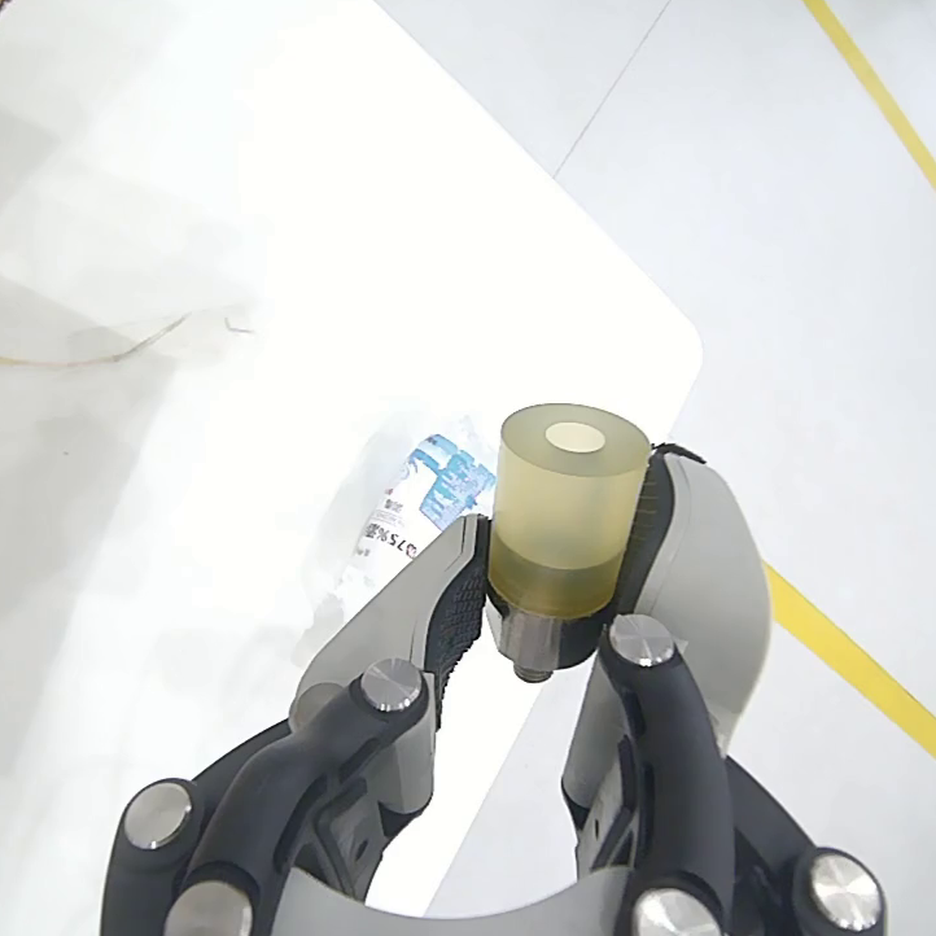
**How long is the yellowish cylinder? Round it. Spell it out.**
four centimetres

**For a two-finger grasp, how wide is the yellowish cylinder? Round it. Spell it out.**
two centimetres

